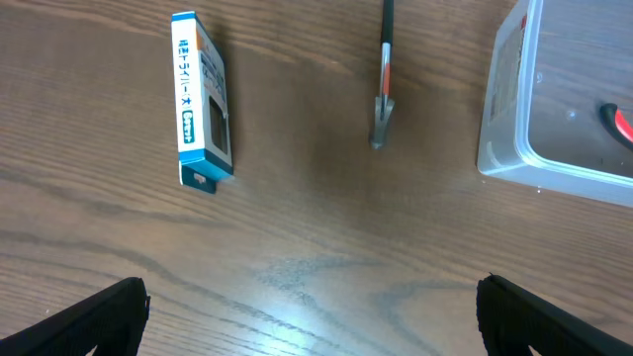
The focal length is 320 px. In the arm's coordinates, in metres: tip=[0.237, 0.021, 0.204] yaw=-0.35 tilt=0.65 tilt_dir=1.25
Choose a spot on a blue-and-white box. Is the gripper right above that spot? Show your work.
Blue-and-white box: pixel (205, 158)
Where the gripper would land: (323, 256)
Error right in the image ≈ -0.092 m
Error up in the image ≈ 0.076 m
Image right, in the arm's axes = (cos(yaw), sin(yaw)) = (cos(-0.35), sin(-0.35)) = (0.939, -0.343)
Image up, in the arm's axes = (-sin(yaw), cos(yaw)) = (0.343, 0.939)
Move = error right * image right + error up * image up = -0.092 * (0.939, -0.343) + 0.076 * (0.343, 0.939) = (-0.060, 0.103) m
Goal = tip + move = (0.237, 0.021) + (-0.060, 0.103) = (0.177, 0.124) m
Distance to move = sqrt((-0.060)^2 + 0.103^2) = 0.119 m
Lined up (within 0.02 m)? 0.119 >= 0.02, so no
